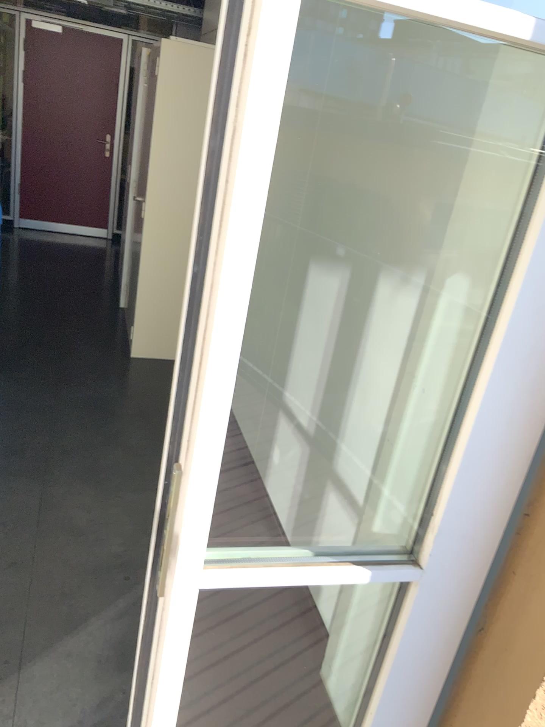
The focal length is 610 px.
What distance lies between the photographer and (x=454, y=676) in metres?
1.15

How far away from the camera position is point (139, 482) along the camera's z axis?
2713mm

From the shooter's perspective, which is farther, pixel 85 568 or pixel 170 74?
pixel 170 74

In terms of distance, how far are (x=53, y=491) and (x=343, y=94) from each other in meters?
1.94

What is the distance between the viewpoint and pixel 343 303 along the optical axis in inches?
81.1

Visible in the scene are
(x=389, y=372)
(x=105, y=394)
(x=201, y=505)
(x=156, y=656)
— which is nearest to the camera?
(x=201, y=505)

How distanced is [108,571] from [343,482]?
3.03 ft

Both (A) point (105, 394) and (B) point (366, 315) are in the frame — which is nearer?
(B) point (366, 315)

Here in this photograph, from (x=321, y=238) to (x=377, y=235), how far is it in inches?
19.8

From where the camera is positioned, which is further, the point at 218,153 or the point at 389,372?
the point at 389,372

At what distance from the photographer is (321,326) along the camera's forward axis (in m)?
2.26

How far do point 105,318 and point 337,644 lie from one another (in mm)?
3510

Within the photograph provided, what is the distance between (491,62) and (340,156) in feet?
2.73

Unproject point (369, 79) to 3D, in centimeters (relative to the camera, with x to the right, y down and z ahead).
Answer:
(31, -93, 201)

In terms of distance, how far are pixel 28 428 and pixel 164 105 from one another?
214cm

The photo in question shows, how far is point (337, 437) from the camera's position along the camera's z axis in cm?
205

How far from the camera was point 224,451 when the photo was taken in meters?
2.66

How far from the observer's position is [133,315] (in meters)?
4.07

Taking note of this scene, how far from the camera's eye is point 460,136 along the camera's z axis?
145 centimetres

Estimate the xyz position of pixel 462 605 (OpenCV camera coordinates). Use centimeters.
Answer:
(34, 43, 108)

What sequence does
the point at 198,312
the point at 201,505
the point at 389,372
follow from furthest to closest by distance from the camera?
the point at 389,372
the point at 201,505
the point at 198,312

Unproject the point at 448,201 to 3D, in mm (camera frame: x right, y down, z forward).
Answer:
(427, -391, 1488)

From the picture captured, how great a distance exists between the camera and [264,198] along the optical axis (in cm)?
73
